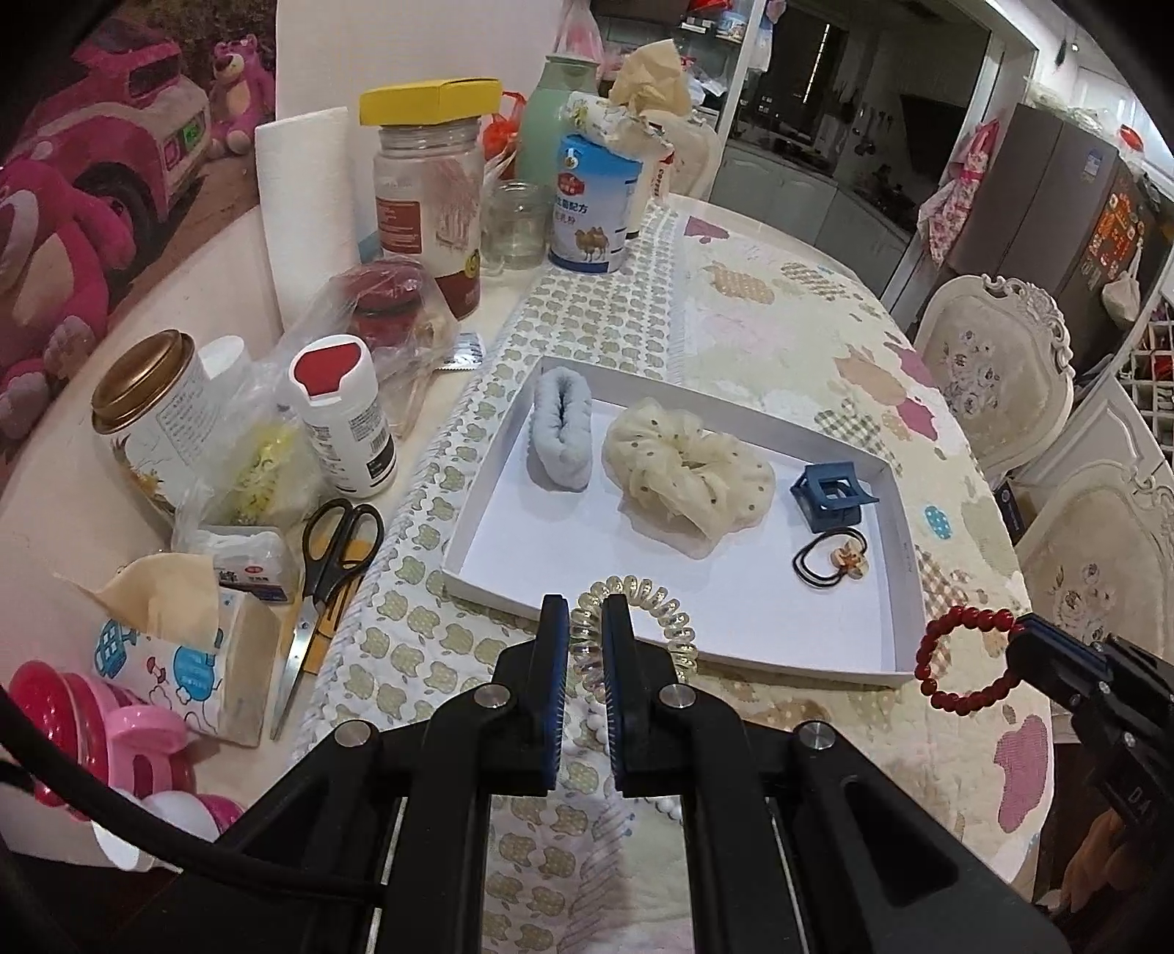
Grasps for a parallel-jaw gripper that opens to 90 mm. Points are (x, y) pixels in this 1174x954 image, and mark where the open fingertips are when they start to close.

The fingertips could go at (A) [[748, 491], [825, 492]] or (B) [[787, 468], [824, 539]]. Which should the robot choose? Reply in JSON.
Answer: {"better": "B", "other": "finger_hits_object"}

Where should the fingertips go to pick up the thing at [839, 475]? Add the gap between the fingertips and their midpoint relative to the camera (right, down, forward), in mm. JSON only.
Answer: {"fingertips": [[809, 459], [855, 541]], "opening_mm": 86, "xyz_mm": [209, 4, 345]}

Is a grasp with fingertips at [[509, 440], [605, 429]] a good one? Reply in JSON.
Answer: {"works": true}

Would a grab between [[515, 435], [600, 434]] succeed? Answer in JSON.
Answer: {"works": true}

